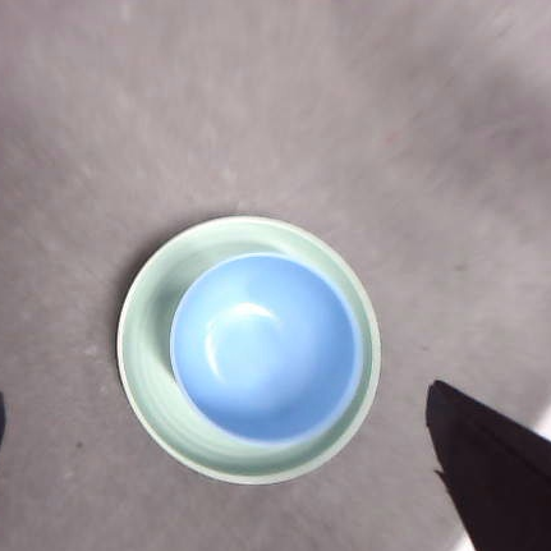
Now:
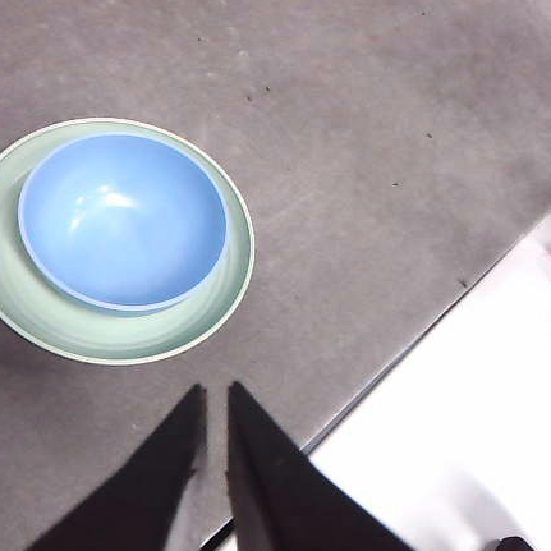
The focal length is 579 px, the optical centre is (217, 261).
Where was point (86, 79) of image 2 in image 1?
[74, 292]
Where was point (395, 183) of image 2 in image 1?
[425, 345]
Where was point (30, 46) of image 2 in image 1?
[7, 262]
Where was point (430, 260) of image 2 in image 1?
hidden
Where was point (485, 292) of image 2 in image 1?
hidden
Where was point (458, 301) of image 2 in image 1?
hidden
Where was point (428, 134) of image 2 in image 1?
[460, 266]
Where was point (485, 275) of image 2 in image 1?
hidden
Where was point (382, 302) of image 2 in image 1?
[417, 508]
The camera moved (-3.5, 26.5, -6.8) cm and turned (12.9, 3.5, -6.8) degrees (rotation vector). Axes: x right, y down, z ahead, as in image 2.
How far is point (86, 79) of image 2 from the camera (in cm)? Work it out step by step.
Match in image 1: (74, 292)
Lens distortion: small
Without the rotation = (74, 292) rotated by (-12.9, -3.5, 6.8) degrees = (19, 407)
Disparity in y = 407 - 79 = 328 px
Pixels from centre = 407 - 261 = 146 px
Depth = (focal length * move down - pixels from centre * move ahead) / disparity = (579 * 26.5 - 146 * (-6.8)) / 328 = (15343.5 - (-992.8)) / 328 = 16336.3 / 328 = 49.8 cm
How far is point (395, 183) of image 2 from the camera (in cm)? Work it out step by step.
Match in image 1: (425, 345)
Lens distortion: small
Without the rotation = (425, 345) rotated by (-12.9, -3.5, 6.8) degrees = (378, 505)
Disparity in y = 505 - 183 = 322 px
Pixels from centre = 505 - 261 = 244 px
Depth = (focal length * move down - pixels from centre * move ahead) / disparity = (579 * 26.5 - 244 * (-6.8)) / 322 = (15343.5 - (-1659.2)) / 322 = 17002.7 / 322 = 52.8 cm
